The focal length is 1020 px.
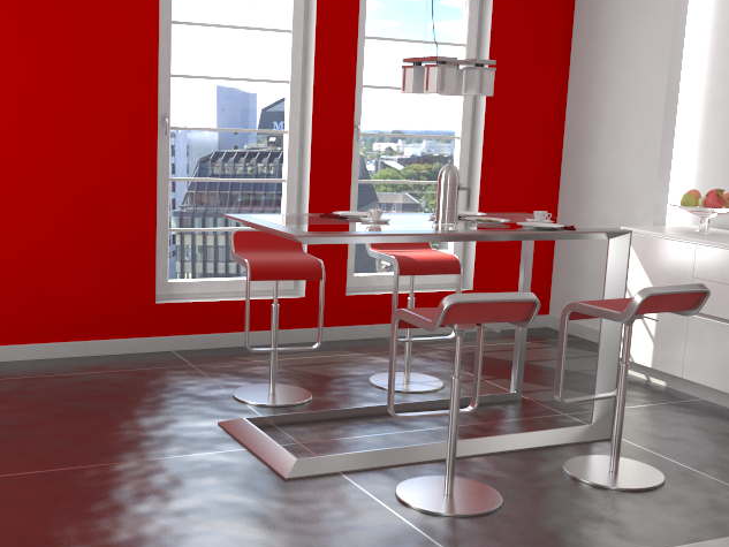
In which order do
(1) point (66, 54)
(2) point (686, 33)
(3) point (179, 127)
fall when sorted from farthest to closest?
(2) point (686, 33), (3) point (179, 127), (1) point (66, 54)

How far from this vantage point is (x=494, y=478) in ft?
14.0

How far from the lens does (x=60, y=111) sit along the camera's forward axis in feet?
18.7

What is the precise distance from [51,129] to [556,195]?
142 inches

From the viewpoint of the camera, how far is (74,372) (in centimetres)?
560

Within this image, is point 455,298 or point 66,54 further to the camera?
point 66,54

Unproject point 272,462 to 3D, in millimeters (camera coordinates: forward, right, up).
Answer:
(4261, -388, -795)

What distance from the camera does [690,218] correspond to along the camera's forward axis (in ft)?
21.8

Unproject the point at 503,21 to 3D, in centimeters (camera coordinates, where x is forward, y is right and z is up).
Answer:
(701, 94, 170)

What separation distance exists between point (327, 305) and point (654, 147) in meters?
2.32

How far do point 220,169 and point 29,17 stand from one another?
144cm

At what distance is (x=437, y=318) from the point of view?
12.0 feet

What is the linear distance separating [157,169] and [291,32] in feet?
4.07

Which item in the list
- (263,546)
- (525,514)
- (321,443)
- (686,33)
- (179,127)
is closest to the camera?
(263,546)

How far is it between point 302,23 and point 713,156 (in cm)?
268

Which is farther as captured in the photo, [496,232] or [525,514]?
[496,232]

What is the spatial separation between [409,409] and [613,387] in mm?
1005

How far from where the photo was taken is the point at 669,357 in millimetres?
5896

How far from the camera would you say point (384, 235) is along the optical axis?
4.14 meters

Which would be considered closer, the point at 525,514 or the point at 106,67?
the point at 525,514

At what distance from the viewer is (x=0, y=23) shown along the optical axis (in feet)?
18.0

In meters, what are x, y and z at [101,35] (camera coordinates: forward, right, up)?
(5.76, -1.49, 1.35)

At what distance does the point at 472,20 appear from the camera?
702 centimetres
